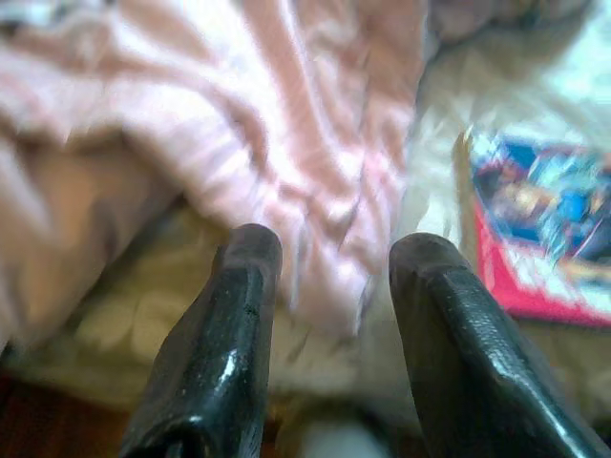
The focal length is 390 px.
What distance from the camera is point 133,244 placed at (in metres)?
0.24

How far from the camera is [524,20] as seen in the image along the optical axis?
381mm

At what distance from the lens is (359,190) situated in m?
0.24

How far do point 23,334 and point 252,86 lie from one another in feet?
0.61

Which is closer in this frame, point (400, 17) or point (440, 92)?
point (400, 17)

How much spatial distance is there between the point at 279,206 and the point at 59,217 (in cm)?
10.9

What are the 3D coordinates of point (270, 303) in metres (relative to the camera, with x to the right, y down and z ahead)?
(-0.007, 0.014, 0.079)

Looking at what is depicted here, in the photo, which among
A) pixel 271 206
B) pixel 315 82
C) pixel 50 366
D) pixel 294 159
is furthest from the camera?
pixel 50 366

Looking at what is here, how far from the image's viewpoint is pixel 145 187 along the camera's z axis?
0.20m

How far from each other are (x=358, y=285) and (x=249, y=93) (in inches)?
4.98

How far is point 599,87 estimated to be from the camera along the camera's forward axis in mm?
368

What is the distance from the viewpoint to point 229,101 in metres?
0.20

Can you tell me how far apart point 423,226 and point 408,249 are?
185mm

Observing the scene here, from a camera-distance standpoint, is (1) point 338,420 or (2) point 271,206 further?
(1) point 338,420

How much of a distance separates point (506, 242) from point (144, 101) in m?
0.24

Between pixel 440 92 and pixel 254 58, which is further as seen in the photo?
pixel 440 92

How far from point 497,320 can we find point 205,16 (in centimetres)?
24.9

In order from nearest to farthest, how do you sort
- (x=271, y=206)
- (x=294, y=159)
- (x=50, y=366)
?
(x=271, y=206)
(x=294, y=159)
(x=50, y=366)

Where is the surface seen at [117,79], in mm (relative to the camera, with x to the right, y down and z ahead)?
(-97, -80, 197)

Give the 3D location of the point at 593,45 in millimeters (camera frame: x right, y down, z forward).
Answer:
(298, -198, 396)

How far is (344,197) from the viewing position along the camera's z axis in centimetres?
23.1

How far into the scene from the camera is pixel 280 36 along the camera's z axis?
262 millimetres

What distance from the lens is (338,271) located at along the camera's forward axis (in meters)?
0.22
